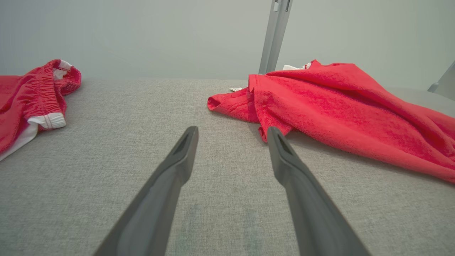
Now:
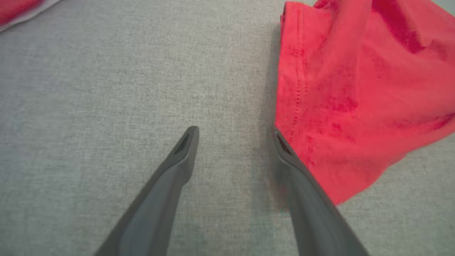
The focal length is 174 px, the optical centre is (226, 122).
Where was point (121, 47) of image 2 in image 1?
[66, 193]
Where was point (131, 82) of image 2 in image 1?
[64, 236]
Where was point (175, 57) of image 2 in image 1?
[114, 199]
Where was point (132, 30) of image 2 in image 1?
[82, 171]
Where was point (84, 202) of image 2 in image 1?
out of view
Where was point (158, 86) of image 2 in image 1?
[88, 239]
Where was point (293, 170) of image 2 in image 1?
on the gripper
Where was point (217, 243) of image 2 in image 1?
out of view
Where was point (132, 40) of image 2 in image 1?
[78, 183]
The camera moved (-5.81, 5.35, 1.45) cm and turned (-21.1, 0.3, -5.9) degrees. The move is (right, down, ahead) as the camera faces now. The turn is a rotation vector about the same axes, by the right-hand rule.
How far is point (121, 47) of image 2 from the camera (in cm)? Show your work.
Match in image 1: (66, 193)
Lens distortion: too large to triangulate
Depth ≈ 14.1 cm
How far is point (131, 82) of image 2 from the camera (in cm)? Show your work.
Match in image 1: (64, 236)
Lens distortion: too large to triangulate
Depth ≈ 12.8 cm
